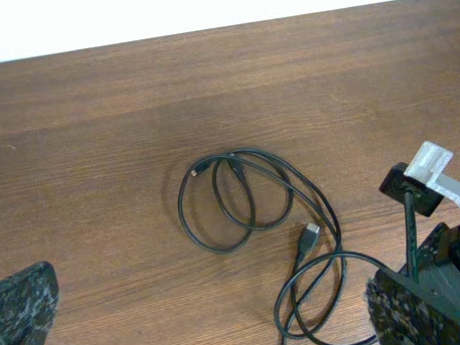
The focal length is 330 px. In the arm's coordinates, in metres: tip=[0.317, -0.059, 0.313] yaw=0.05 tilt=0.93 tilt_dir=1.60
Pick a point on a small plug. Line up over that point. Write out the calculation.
Small plug: pixel (310, 236)
Going straight down, the gripper lands at: (211, 321)
Gap right in the image ≈ 0.125 m
Gap up in the image ≈ 0.100 m
Image right, in the arm's axes = (cos(yaw), sin(yaw)) = (cos(0.05), sin(0.05)) = (0.999, 0.050)
Image up, in the arm's axes = (-sin(yaw), cos(yaw)) = (-0.050, 0.999)
Move = gap right × image right + gap up × image up = 0.125 × (0.999, 0.050) + 0.100 × (-0.050, 0.999) = (0.120, 0.106) m
Target = tip + move = (0.317, -0.059) + (0.120, 0.106) = (0.437, 0.047) m
Length of the move = √(0.120² + 0.106²) = 0.160 m
Lined up to begin with (within 0.02 m)? 0.160 ≥ 0.02, so no
